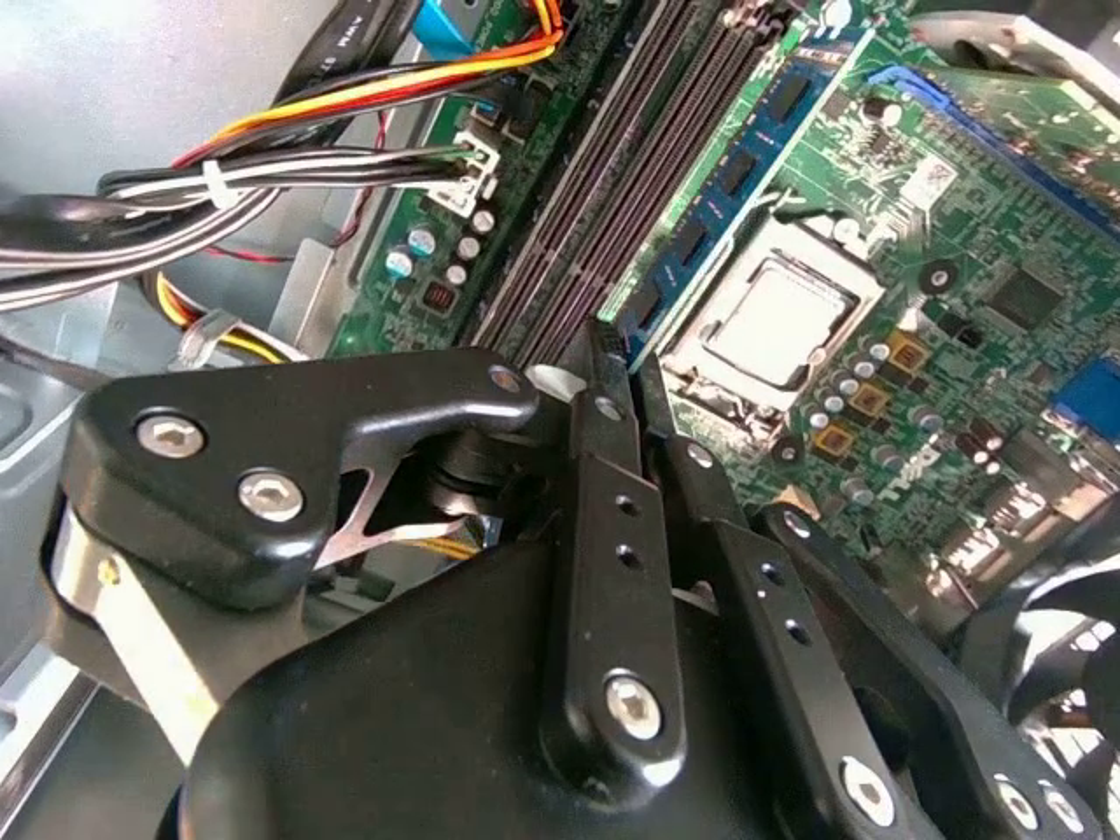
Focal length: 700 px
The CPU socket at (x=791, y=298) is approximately 6 centimetres in width.
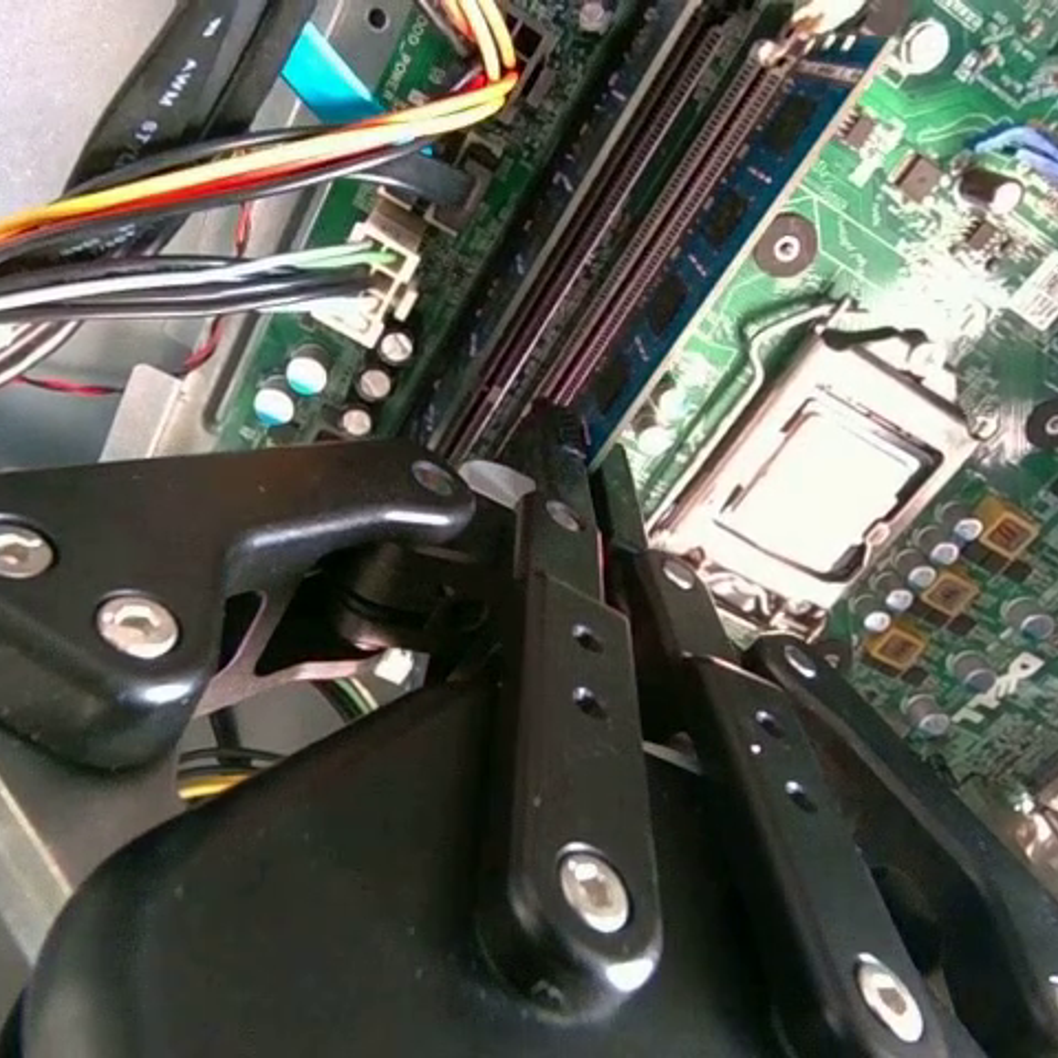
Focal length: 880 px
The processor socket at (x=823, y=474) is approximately 6 centimetres in width.
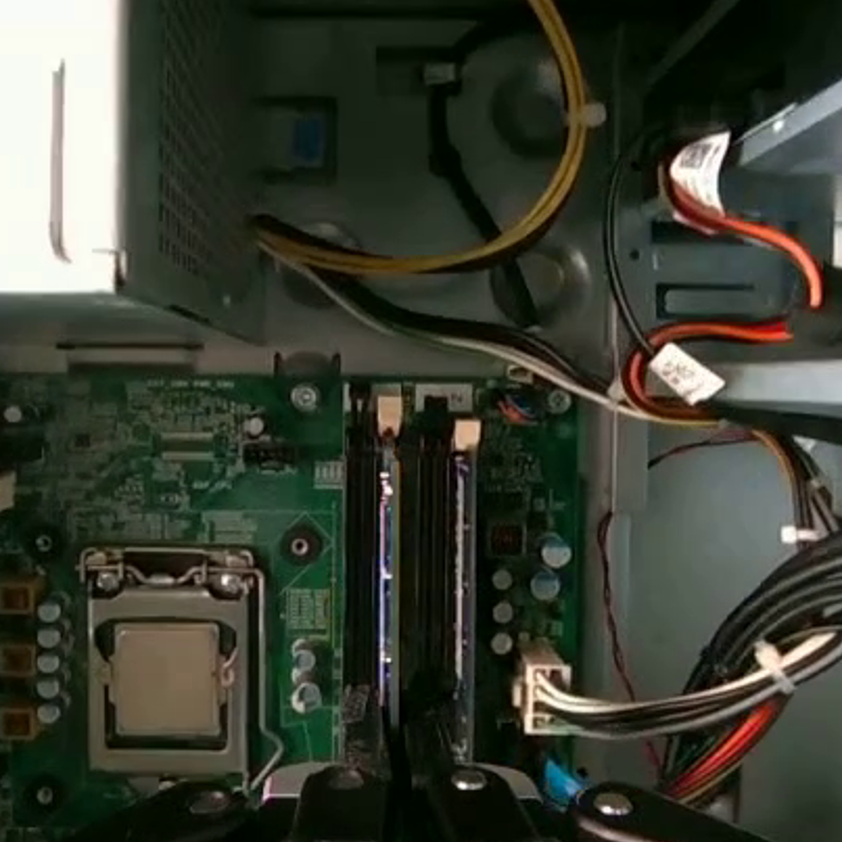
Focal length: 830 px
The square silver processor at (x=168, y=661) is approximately 3 centimetres in width.
